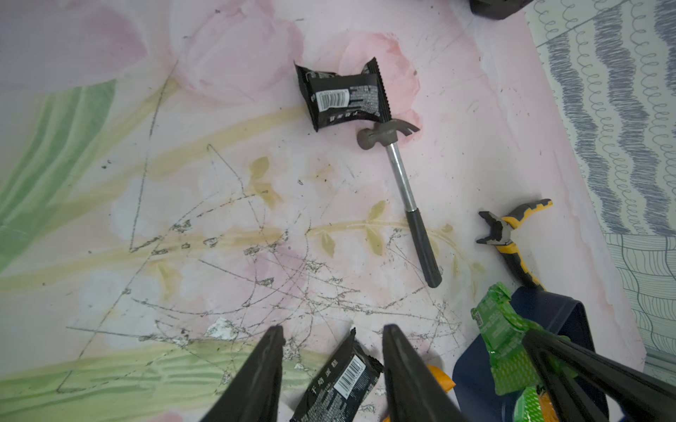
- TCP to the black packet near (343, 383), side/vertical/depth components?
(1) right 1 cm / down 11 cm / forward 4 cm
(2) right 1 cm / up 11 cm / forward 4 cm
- 1
